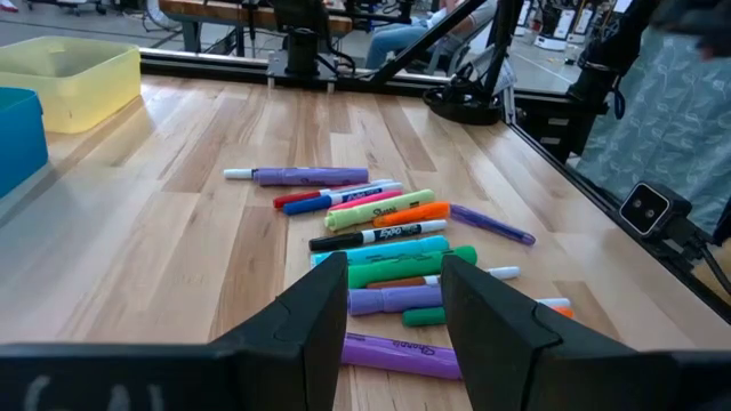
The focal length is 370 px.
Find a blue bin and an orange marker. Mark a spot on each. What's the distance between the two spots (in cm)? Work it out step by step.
Blue bin: pixel (24, 150), depth ≈ 34.7 cm
Orange marker: pixel (435, 210), depth ≈ 38.2 cm
Offset across the image ≈ 40.0 cm
Depth offset = 38.2 − 34.7 = 3.5 cm
Distance = √(offset across the image² + depth offset²) = √(40.0² + 3.5²) = 40.2 cm
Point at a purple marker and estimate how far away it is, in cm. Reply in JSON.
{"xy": [369, 352], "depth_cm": 22.9}
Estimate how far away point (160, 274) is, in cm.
27.8
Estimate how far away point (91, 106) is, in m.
0.45
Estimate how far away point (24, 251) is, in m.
0.28
